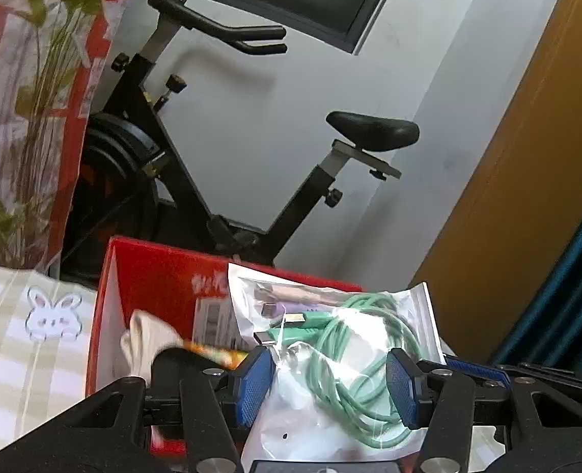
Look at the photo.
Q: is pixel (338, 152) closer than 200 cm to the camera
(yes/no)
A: Yes
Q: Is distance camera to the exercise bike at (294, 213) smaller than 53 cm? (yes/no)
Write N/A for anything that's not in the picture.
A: No
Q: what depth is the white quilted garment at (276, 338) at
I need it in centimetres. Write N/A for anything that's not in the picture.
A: N/A
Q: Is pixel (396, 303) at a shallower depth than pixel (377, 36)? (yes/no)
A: Yes
